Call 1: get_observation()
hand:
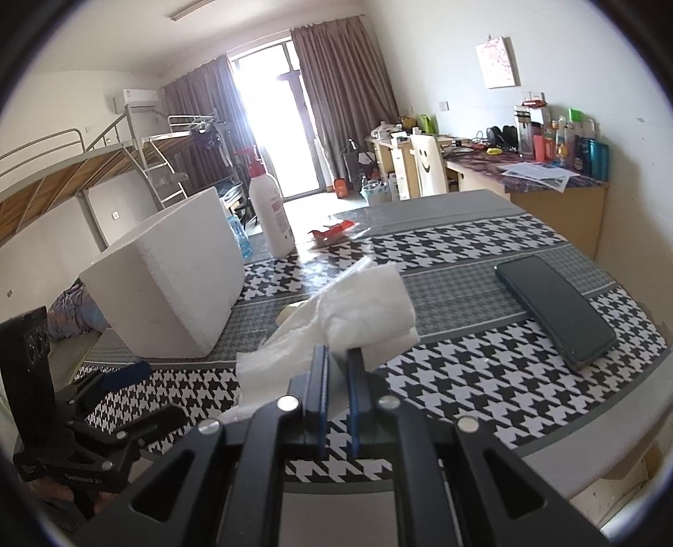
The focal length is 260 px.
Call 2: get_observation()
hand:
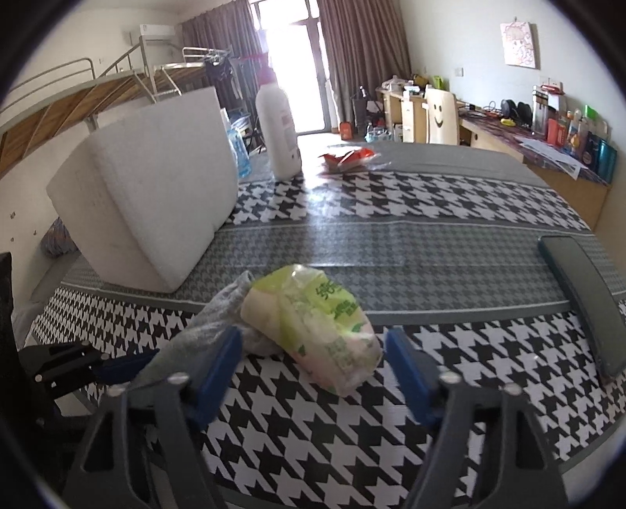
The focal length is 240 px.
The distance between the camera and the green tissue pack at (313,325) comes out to 119 millimetres.
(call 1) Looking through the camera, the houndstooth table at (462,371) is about 187 millimetres away.
